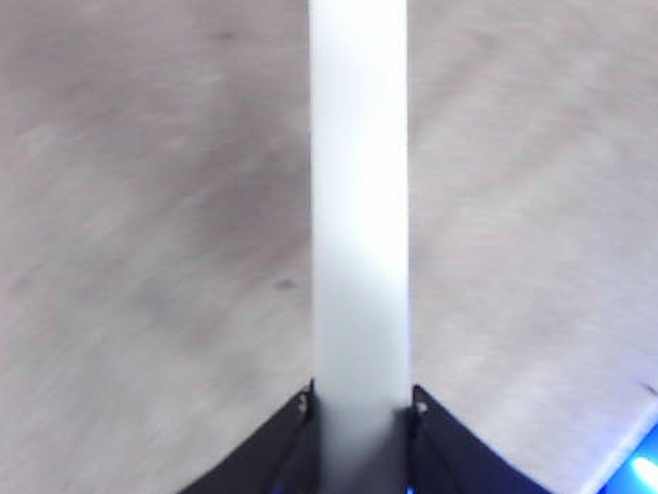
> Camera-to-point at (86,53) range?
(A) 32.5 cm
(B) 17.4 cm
(A) 32.5 cm
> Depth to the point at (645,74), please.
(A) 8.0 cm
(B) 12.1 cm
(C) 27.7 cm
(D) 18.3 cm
(C) 27.7 cm
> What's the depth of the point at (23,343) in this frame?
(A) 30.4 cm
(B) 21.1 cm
(A) 30.4 cm
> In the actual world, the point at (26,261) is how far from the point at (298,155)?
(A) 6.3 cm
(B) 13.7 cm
(B) 13.7 cm
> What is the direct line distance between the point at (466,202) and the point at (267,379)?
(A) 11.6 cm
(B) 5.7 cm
(A) 11.6 cm
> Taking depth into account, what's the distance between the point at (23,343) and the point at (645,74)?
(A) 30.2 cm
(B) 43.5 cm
(A) 30.2 cm
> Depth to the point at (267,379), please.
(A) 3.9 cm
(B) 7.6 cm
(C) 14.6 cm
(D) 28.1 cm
(D) 28.1 cm
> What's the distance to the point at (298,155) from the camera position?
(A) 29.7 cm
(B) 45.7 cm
(A) 29.7 cm
